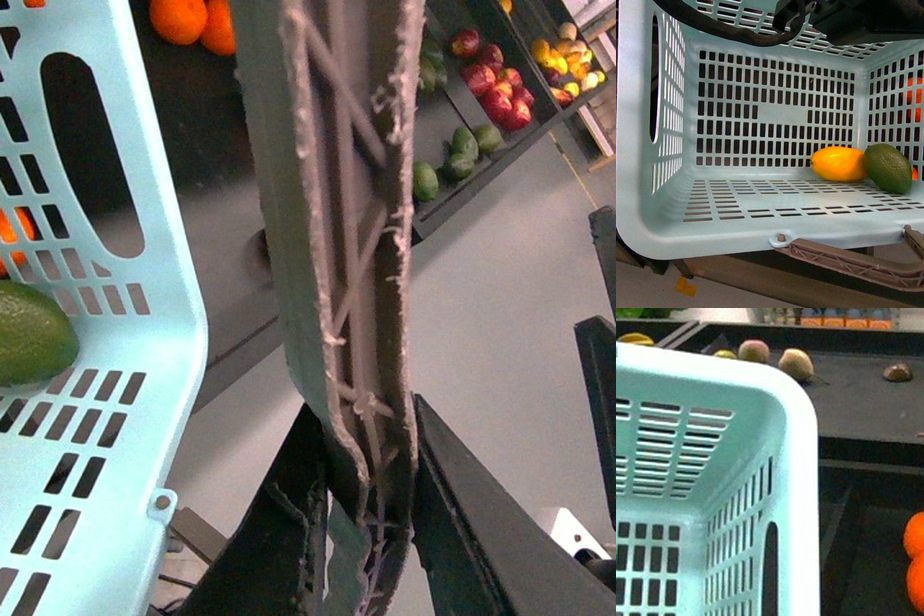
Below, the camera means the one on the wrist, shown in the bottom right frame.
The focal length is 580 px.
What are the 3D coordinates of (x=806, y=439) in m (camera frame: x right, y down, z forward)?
(0.020, -0.011, 0.305)

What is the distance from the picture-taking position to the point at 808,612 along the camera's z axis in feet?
0.940

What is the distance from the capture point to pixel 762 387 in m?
0.320

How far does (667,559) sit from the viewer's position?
47.5 centimetres

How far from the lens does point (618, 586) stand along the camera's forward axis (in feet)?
1.518

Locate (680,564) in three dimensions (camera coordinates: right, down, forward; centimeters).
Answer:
(-7.4, 8.6, 47.6)

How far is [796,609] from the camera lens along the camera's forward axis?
0.286 meters

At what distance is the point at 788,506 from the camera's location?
0.297 meters

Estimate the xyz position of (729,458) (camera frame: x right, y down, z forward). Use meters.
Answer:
(-0.027, -0.002, 0.391)

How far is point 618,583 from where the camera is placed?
46.3 centimetres

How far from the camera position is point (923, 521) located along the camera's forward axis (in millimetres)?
814

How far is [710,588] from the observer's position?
0.447 m
